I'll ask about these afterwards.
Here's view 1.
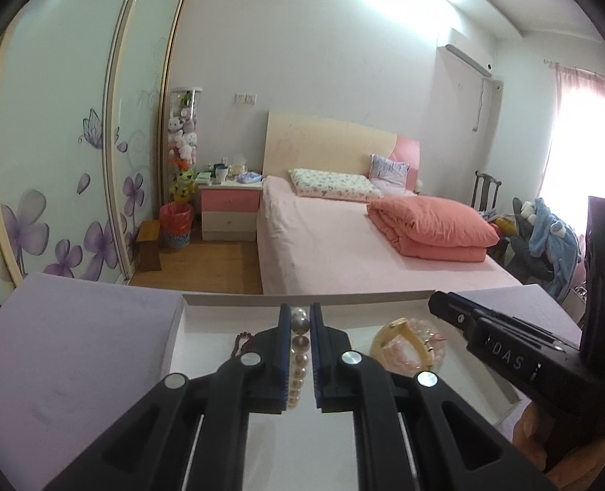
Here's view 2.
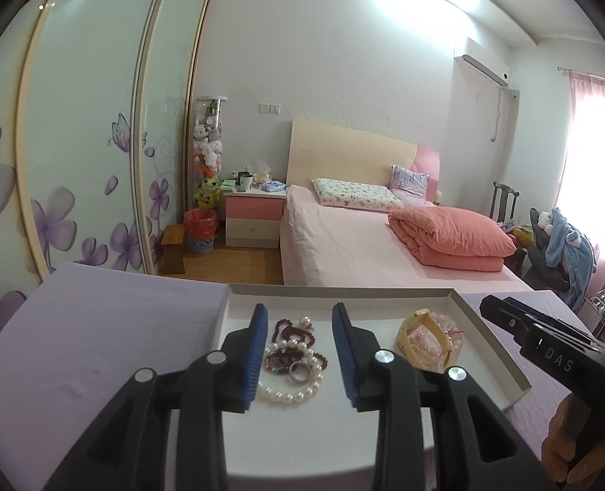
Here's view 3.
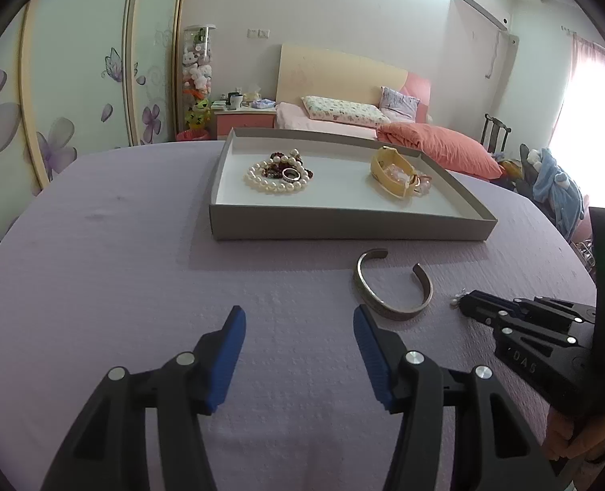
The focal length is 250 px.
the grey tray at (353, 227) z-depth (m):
0.2
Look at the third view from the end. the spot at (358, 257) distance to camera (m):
1.1
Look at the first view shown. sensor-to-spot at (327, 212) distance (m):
1.5
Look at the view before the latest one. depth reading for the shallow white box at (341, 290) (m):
0.3
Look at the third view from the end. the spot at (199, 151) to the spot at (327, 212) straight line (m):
1.2
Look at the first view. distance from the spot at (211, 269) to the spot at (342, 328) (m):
1.4
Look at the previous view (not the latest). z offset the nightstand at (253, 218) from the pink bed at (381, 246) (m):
0.6
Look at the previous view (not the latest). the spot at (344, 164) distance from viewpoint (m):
2.0
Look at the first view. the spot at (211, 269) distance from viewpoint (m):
1.5
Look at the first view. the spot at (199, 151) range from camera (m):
1.8
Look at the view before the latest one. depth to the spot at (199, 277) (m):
1.5
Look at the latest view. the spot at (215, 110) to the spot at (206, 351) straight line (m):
1.9
